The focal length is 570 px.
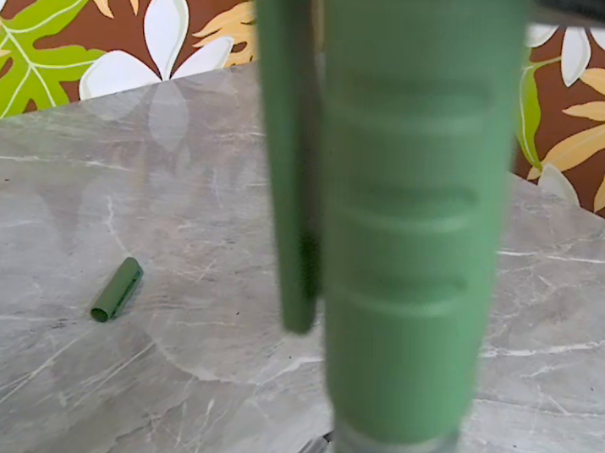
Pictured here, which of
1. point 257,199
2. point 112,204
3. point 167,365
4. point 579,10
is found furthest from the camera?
point 257,199

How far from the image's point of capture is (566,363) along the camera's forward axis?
41.9cm

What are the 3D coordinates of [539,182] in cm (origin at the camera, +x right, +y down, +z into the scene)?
(30.7, -5.2, 70.6)

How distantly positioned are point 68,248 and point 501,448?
348 millimetres

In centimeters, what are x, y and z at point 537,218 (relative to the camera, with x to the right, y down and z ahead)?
(25.6, -0.8, 59.2)

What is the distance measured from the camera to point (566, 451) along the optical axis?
352mm

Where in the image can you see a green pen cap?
(411, 165)

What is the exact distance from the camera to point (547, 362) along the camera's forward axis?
416 millimetres

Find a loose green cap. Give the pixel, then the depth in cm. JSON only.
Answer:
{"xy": [118, 290], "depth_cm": 42.0}

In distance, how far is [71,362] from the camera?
37.5 centimetres

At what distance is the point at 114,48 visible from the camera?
2.241ft

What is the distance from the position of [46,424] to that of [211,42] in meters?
0.554

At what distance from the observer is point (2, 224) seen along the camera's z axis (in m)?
0.478

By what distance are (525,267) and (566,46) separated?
27.0 cm

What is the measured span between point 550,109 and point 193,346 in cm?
50.6

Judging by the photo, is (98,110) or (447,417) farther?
(98,110)

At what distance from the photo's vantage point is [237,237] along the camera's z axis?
0.500 m

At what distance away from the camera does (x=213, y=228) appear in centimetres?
50.8

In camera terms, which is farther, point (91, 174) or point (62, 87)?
point (62, 87)
